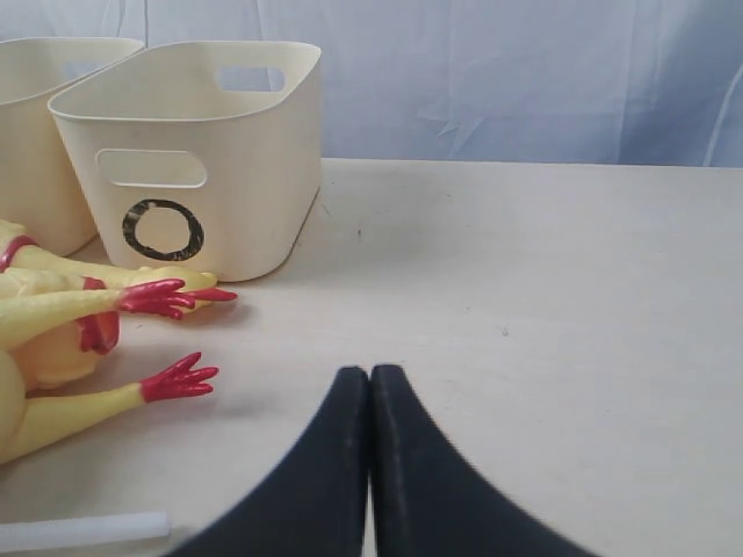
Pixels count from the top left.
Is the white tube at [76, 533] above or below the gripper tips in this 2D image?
Below.
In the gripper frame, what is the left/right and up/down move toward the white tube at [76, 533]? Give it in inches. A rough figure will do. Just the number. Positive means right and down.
(-6, 6)
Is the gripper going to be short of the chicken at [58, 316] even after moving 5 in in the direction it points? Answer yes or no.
Yes.
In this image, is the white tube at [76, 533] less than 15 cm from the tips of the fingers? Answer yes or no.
No.
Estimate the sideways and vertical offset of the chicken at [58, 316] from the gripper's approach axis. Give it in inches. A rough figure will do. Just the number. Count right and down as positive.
(-7, 3)
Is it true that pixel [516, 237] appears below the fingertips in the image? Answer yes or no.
No.
